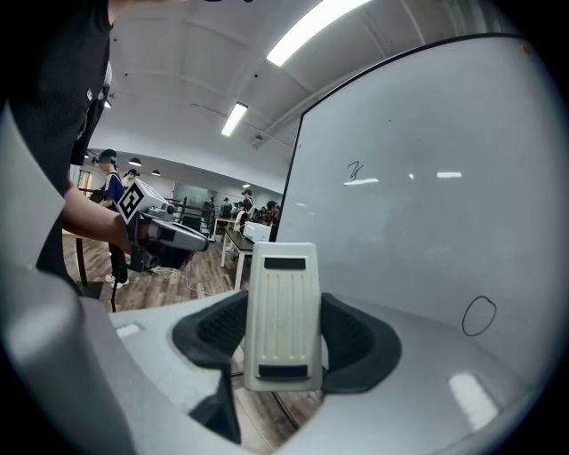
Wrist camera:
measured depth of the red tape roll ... no red tape roll in view
distance camera to pixel (338, 160) ... 13 inches
depth of pixel (317, 307) ... 3 inches
